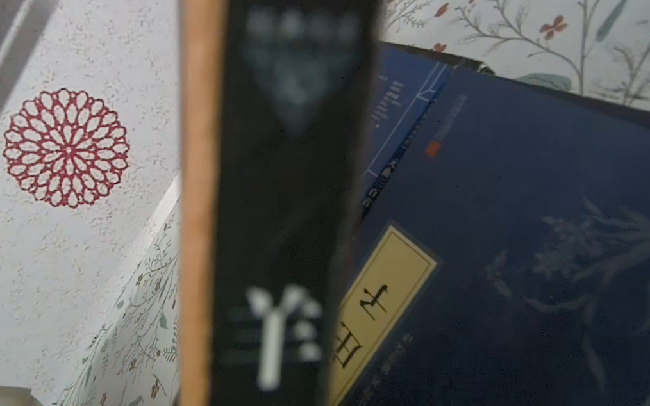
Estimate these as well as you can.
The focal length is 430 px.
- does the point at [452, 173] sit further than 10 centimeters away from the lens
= Yes
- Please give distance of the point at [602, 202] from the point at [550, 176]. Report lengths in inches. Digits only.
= 0.8
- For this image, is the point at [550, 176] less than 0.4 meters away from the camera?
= Yes
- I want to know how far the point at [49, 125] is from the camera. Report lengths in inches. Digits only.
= 21.1
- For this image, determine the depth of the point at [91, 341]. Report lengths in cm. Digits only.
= 64.1
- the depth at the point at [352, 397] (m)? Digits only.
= 0.214
